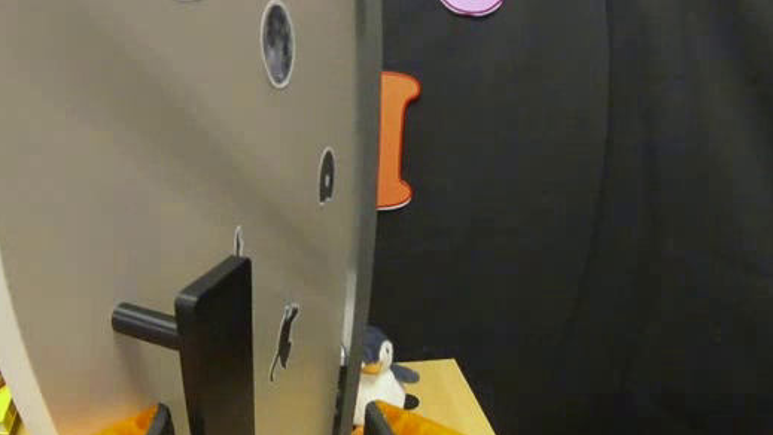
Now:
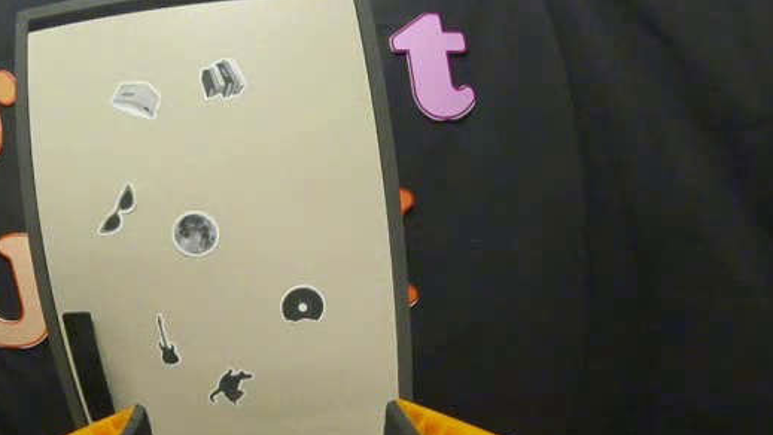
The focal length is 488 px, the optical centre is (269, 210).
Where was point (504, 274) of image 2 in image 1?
[506, 194]
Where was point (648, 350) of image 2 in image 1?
[648, 309]
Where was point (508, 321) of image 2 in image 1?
[503, 246]
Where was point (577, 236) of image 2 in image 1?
[591, 167]
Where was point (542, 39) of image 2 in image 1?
out of view
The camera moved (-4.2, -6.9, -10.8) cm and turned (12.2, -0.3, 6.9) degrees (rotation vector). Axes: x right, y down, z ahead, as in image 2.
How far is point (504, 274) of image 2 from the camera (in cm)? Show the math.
Same point in image 1: (506, 194)
Lens distortion: too large to triangulate
Depth by eye ~ 98.6 cm
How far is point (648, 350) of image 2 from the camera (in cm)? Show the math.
Same point in image 1: (648, 309)
Lens distortion: too large to triangulate
Depth by eye ~ 78.2 cm
